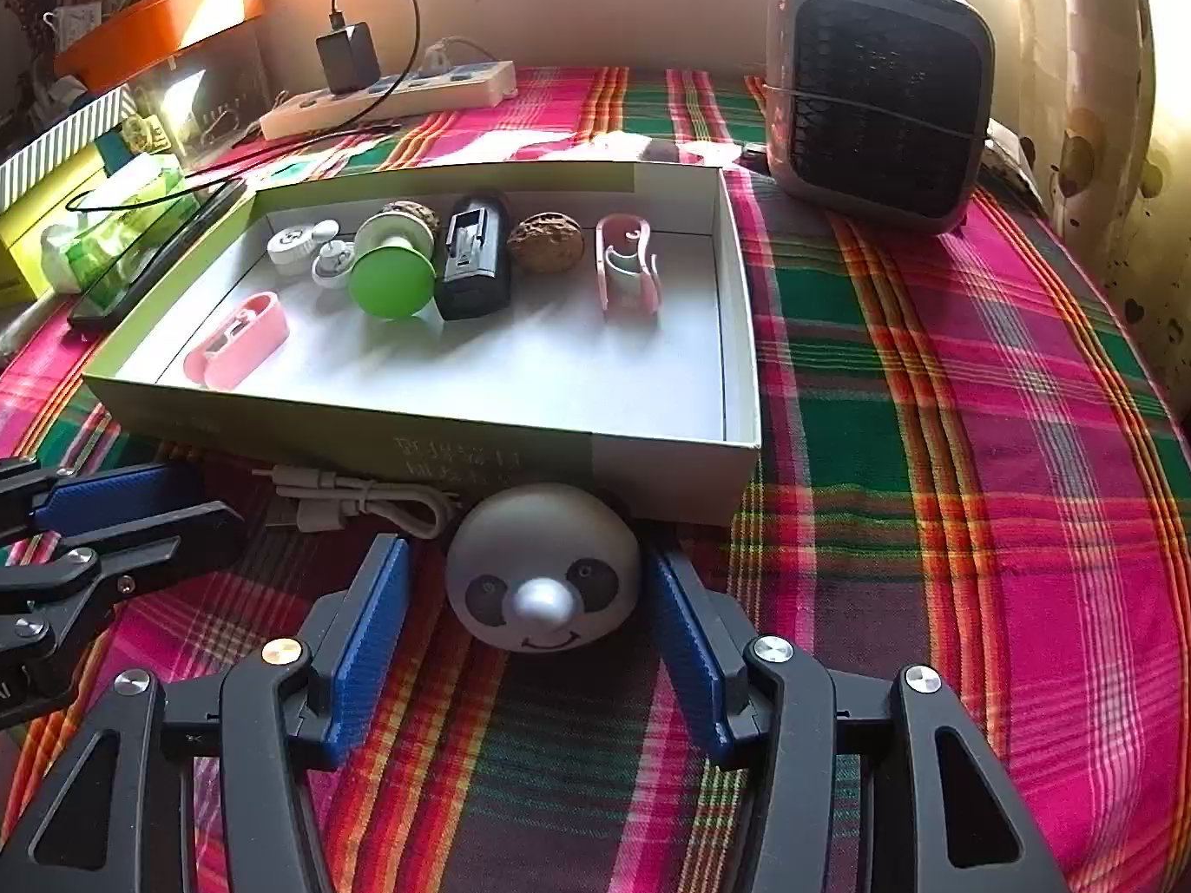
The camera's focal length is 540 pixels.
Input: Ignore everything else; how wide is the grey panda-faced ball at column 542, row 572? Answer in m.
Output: About 0.044 m.
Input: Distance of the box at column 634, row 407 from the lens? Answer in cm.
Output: Its depth is about 16.4 cm.
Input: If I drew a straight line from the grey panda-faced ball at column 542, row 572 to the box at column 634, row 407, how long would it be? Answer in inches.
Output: About 2.8 in, straight-line.
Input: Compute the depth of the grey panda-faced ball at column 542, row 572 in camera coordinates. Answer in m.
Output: The grey panda-faced ball at column 542, row 572 sits about 0.111 m away.
